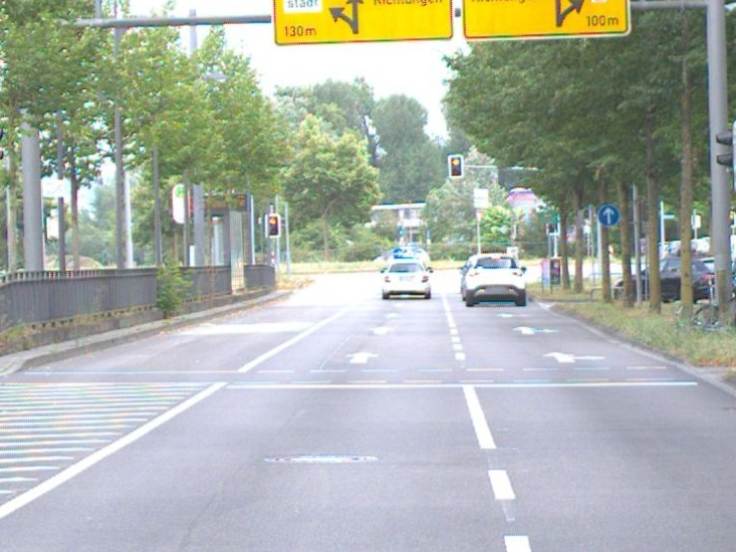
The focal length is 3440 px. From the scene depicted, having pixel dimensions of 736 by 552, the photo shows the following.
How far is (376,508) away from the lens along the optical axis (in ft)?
68.0

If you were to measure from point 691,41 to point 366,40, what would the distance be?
8689 millimetres

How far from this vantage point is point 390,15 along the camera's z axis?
61575 mm

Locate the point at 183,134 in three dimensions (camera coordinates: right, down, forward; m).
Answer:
(-4.10, -3.12, 76.70)

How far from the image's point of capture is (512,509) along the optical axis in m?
20.5

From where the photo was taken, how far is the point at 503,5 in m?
61.5

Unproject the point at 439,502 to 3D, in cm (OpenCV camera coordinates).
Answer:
(44, 138, 2109)

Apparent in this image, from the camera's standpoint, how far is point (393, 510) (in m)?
20.3

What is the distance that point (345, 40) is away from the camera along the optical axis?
202 ft

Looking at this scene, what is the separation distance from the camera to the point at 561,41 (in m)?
67.8

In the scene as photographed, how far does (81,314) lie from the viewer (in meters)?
57.1

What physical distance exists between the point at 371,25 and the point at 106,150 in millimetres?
7556

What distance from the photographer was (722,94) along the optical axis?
6702 cm

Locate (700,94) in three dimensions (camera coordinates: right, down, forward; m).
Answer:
(6.48, -3.51, 67.05)
